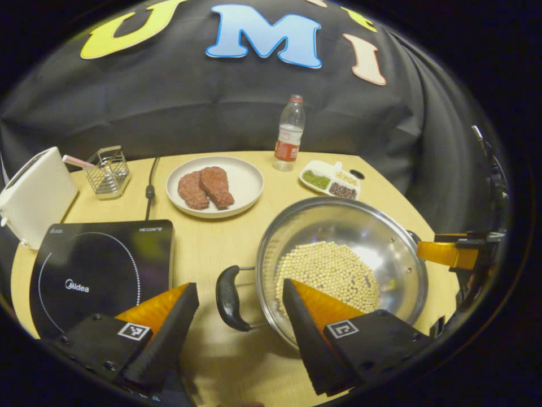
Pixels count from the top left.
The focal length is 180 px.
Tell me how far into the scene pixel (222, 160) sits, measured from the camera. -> About 42.5 centimetres.
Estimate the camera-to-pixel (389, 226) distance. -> About 27.6 centimetres.
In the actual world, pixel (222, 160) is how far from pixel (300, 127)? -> About 21.7 centimetres.
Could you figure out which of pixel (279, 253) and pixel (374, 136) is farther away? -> Pixel (374, 136).
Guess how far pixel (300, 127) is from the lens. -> About 40.7 centimetres.
